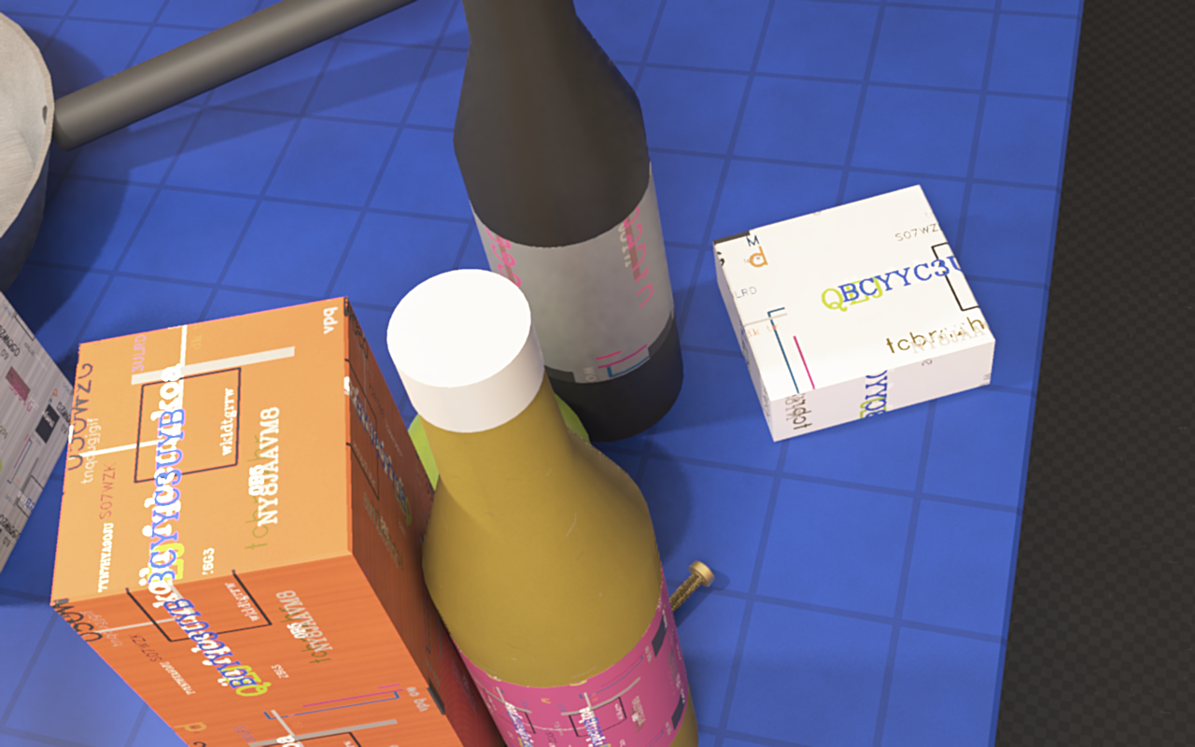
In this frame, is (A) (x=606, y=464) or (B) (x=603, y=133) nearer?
(A) (x=606, y=464)

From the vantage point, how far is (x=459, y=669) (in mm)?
423

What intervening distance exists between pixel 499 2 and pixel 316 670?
7.23 inches

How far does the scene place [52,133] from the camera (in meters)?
0.648

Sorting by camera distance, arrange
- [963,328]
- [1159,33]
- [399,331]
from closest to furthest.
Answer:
[399,331] < [963,328] < [1159,33]

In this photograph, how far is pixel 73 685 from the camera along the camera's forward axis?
0.537 m

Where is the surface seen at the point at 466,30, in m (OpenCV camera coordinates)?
(-0.062, -0.161, 0.706)

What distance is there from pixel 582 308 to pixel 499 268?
3.0cm

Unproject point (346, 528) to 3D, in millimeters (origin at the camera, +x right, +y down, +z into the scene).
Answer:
(-53, 33, 321)

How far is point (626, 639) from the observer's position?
1.259ft

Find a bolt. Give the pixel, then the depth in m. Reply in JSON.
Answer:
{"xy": [692, 584], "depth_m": 0.518}

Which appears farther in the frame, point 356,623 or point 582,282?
point 582,282

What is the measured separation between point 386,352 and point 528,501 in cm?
27.5

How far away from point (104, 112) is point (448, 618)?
36.4 cm

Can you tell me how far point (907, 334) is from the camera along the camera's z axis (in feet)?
1.765

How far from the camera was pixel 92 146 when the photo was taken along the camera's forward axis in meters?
0.697

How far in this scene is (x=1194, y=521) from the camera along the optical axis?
4.975 ft

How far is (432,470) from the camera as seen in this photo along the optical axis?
49.8cm
